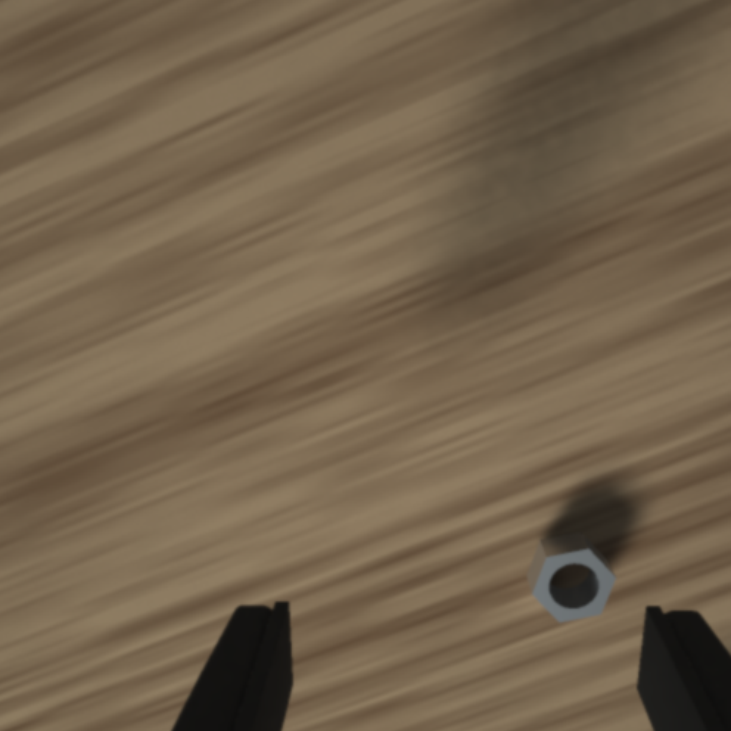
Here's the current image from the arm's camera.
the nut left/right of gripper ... right
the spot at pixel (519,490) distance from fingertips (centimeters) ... 4.5
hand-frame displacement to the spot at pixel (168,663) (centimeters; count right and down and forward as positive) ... (-6.7, +3.5, +3.8)
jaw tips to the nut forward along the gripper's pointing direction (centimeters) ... 3.6
